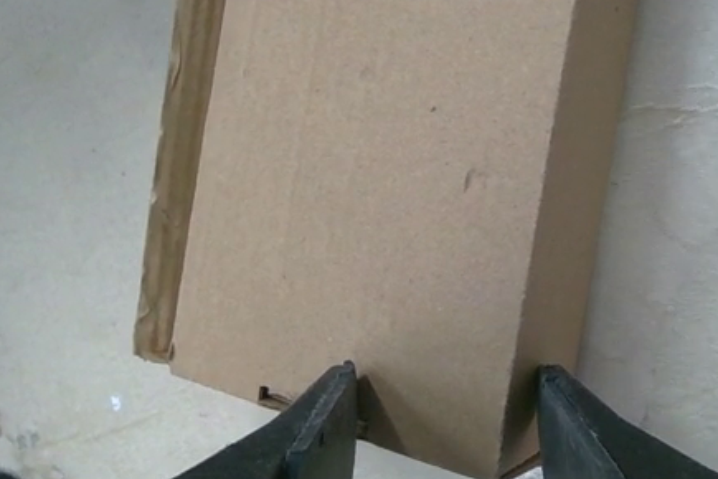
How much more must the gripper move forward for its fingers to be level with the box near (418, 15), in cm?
Still 5.3 centimetres.
